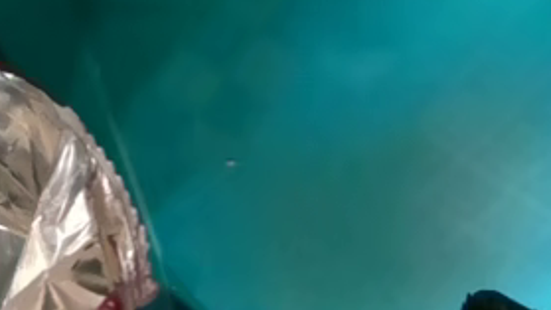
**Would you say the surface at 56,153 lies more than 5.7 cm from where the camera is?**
Yes.

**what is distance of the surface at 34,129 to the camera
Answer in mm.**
~104 mm.

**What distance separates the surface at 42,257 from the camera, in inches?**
~4.1 in.

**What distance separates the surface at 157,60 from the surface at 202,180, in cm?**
~3.2 cm.

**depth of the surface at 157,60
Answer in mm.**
~137 mm.

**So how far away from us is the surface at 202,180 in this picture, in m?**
~0.153 m.

